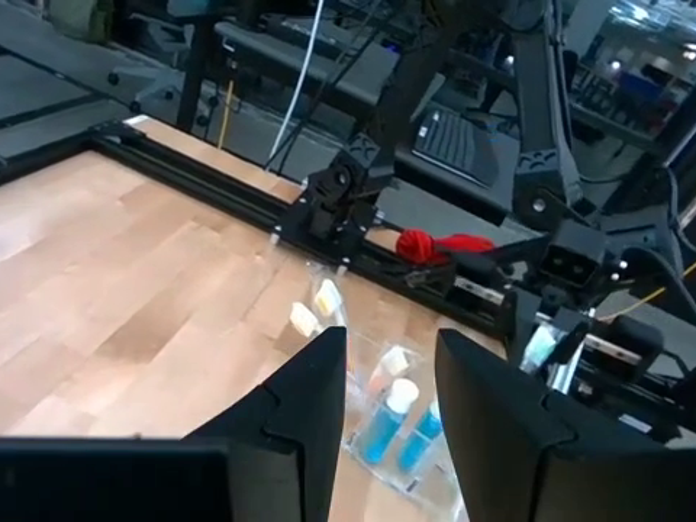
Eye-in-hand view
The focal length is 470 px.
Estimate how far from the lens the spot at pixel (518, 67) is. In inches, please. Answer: 18.6
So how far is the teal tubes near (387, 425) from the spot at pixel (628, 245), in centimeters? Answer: 28.3
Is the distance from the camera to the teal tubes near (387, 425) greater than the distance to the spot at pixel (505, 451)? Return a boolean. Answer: true
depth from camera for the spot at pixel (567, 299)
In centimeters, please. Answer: 42.5
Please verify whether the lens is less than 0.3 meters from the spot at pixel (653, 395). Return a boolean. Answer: false
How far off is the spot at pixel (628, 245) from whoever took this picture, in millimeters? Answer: 444
